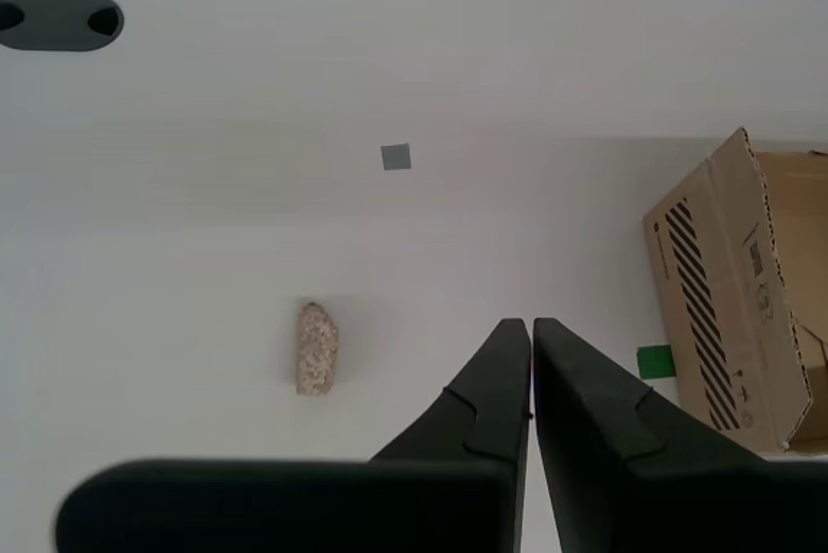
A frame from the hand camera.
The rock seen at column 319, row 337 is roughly 2.8 cm across.
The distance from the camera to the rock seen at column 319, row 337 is 39.4 cm.
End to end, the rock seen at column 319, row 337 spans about 6.2 cm.
